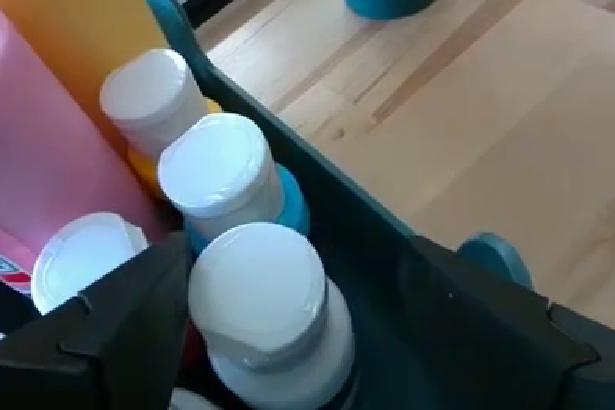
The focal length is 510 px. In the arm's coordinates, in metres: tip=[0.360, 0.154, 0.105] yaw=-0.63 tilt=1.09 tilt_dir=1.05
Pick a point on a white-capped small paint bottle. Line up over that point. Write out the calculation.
White-capped small paint bottle: pixel (268, 313)
Where the gripper would land: (294, 264)
Offset right in the picture: about -0.004 m
Offset up in the picture: about -0.015 m
Picture right, in the arm's axes = (cos(yaw), sin(yaw)) = (cos(-0.63), sin(-0.63)) = (0.808, -0.589)
Picture up, in the arm's axes = (-sin(yaw), cos(yaw)) = (0.589, 0.808)
Move = offset right * picture right + offset up * picture up = -0.004 * (0.808, -0.589) + (-0.015) * (0.589, 0.808) = (-0.012, -0.010) m
Target = tip + move = (0.360, 0.154) + (-0.012, -0.010) = (0.348, 0.144) m
Distance to move = sqrt((-0.012)^2 + (-0.010)^2) = 0.016 m
Lined up to begin with (within 0.02 m)? 0.016 < 0.02, so yes
